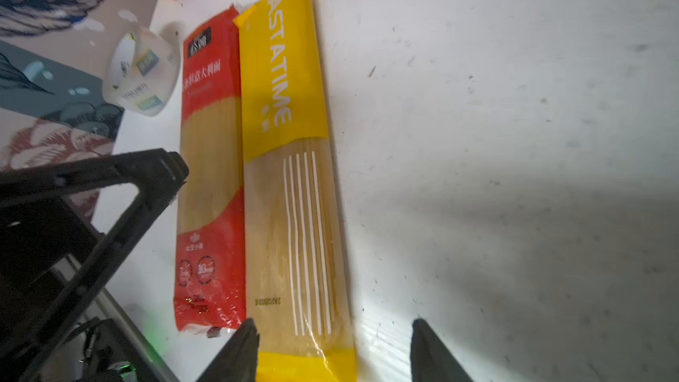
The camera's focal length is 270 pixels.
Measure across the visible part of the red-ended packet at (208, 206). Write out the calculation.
True size ≈ 27.8 cm
Edges: (206, 22), (210, 326)
Apparent size = √((210 - 206)² + (326 - 22)²) = 304 px
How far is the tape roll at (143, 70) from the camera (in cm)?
32.8
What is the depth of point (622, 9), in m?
0.129
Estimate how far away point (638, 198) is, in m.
0.115
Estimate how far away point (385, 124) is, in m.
0.185
